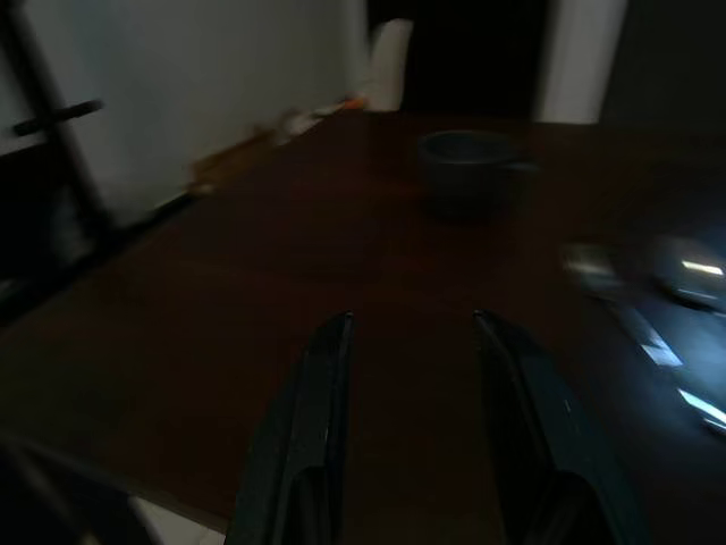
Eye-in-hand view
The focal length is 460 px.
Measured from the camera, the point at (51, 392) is 26.8 centimeters away.
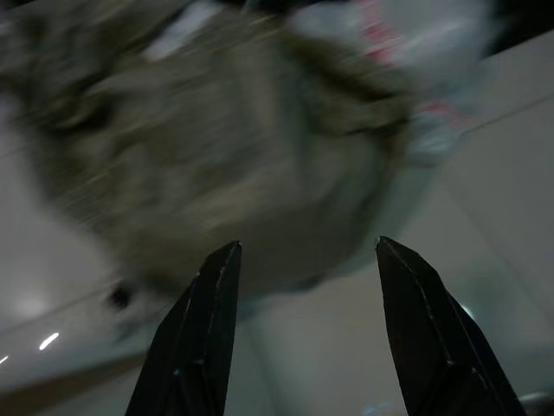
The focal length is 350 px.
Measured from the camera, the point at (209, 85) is 43.5 centimeters away.
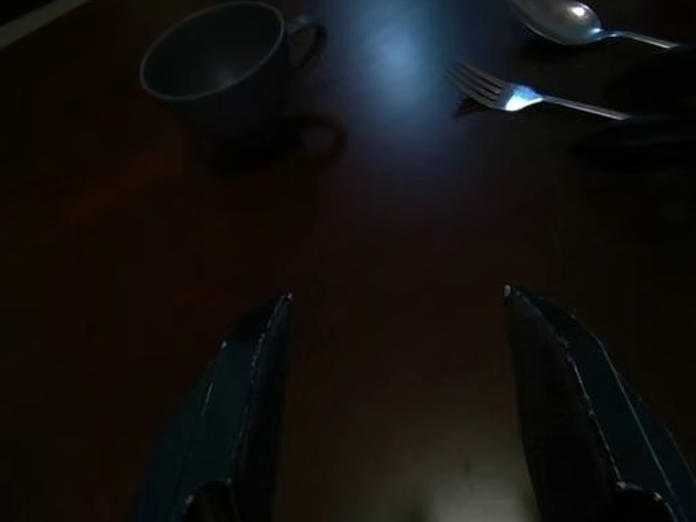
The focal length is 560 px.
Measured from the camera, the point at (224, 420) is 7.3 centimeters away.
